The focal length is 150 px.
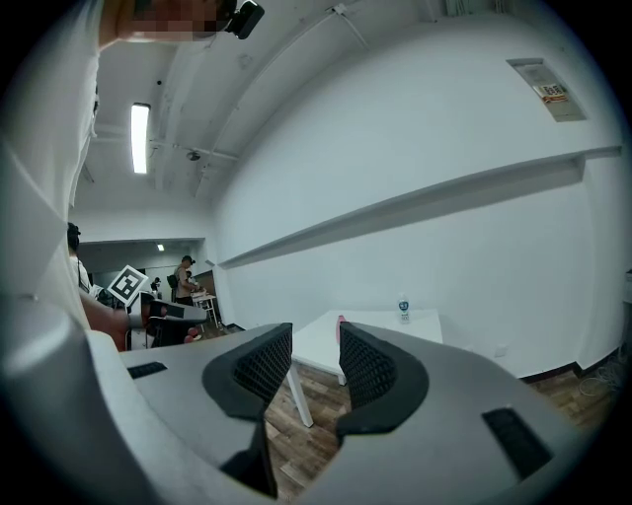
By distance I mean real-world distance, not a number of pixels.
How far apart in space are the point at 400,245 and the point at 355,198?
43.8 cm

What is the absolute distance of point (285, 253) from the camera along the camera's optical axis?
1.680 m

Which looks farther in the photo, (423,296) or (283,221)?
(283,221)

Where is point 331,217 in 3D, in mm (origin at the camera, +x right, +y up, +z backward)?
(128, 258, -1083)

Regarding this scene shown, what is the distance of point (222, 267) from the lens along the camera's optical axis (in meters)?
3.165

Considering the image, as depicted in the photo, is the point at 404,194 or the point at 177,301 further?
the point at 177,301

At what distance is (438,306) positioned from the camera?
76.3cm

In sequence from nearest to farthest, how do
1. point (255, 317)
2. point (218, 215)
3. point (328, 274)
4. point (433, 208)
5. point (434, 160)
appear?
point (434, 160) → point (433, 208) → point (328, 274) → point (255, 317) → point (218, 215)

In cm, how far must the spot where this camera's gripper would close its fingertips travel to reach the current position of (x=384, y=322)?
91.7

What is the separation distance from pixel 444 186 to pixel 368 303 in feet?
3.113

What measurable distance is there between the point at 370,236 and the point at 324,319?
711 millimetres

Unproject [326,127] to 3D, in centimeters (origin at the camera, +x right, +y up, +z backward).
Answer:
(10.5, 105.8, -104.9)

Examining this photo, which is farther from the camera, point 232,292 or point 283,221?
point 232,292

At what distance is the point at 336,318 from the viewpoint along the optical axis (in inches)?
41.32

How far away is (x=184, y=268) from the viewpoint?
2.560 metres

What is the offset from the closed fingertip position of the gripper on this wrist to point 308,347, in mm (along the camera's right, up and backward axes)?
(-21, -449, -603)

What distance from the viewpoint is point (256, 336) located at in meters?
0.082

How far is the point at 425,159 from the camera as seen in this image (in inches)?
25.59

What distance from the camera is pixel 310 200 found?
3.938ft

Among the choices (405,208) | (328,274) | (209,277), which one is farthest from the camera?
(209,277)

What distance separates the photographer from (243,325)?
2.698 m

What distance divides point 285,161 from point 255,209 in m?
0.723

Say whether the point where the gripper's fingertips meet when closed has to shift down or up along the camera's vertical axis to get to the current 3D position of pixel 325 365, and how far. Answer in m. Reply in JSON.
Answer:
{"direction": "down", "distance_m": 0.429}

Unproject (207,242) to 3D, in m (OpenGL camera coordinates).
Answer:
(-2.488, 0.242, -3.082)

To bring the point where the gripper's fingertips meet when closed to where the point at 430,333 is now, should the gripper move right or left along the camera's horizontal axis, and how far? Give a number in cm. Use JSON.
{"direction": "right", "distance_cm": 56.1}

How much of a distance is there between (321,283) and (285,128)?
1708 mm

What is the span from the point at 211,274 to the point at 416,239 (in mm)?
4209
